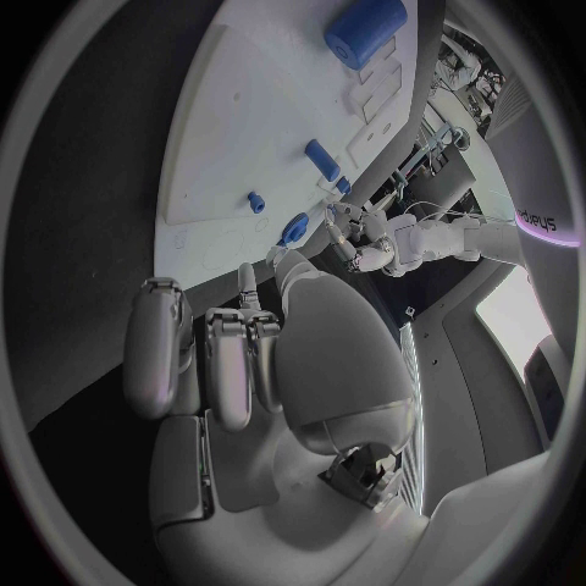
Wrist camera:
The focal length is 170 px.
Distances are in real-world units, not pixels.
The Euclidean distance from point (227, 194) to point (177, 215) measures 4.1 centimeters.
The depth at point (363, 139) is 19.4 centimeters.
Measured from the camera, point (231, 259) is 22.5 centimeters away.
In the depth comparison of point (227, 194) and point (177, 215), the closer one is point (177, 215).
